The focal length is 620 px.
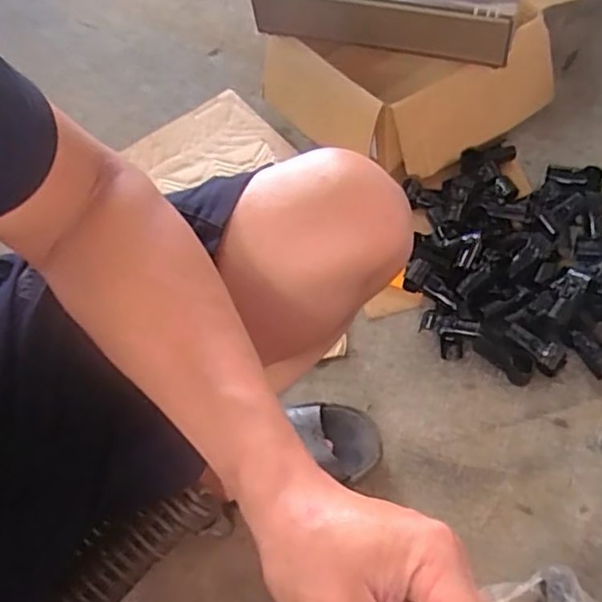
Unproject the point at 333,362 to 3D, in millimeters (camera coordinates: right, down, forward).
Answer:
(44, 79, 816)

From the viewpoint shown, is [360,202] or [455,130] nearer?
[360,202]

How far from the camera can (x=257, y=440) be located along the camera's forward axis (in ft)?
1.088

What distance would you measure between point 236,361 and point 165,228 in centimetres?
10.2

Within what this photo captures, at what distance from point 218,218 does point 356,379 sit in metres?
0.400

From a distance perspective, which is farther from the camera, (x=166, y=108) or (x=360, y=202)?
(x=166, y=108)

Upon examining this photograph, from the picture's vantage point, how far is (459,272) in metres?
0.811

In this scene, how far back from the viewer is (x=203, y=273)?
1.297ft

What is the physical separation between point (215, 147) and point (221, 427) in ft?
2.571

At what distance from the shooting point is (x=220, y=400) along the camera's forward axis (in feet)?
1.144

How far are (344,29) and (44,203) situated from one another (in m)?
0.646

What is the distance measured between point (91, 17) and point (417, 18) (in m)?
0.855

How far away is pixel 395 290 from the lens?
2.798 feet

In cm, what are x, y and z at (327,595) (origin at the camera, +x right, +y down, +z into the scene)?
(1.2, 12.6, 27.3)

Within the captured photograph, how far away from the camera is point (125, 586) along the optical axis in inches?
21.14

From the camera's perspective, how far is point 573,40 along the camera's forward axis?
3.569 ft

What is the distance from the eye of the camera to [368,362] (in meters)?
0.807

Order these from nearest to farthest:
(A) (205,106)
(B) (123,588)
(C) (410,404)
(B) (123,588), (C) (410,404), (A) (205,106)

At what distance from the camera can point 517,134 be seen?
3.145 ft

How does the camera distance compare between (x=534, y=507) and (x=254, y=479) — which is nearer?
(x=254, y=479)

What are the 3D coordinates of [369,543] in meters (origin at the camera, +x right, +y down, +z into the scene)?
(0.031, 0.108, 0.278)

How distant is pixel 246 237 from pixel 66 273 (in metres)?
0.114

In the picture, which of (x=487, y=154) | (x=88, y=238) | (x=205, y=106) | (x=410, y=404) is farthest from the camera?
(x=205, y=106)
